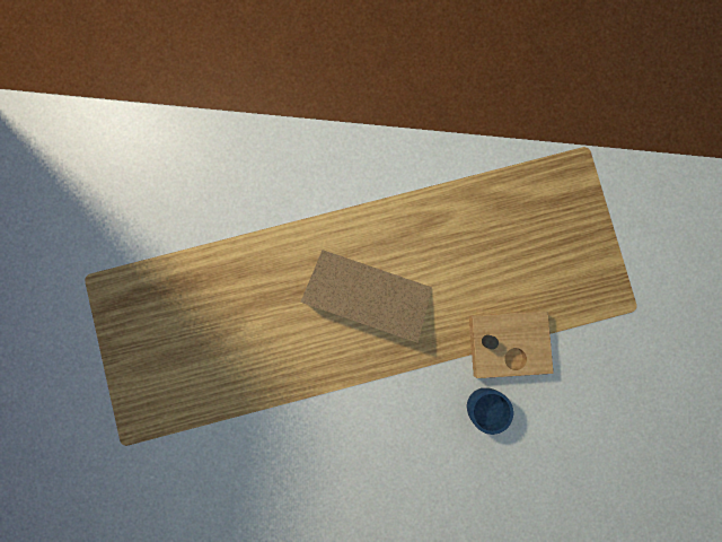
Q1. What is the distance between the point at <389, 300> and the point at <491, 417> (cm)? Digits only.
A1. 17.4

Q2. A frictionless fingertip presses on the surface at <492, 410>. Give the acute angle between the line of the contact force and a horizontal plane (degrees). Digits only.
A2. 90

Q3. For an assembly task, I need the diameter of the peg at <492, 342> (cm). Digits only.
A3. 1.4

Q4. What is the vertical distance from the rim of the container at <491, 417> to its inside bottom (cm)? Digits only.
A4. 1.9

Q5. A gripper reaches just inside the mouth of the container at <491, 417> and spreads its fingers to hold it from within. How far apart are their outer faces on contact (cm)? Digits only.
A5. 4.0

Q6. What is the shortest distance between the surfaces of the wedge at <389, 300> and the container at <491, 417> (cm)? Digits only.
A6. 8.7

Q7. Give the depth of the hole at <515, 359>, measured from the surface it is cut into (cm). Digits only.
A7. 1.3

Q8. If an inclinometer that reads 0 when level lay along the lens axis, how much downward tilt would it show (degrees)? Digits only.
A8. 86

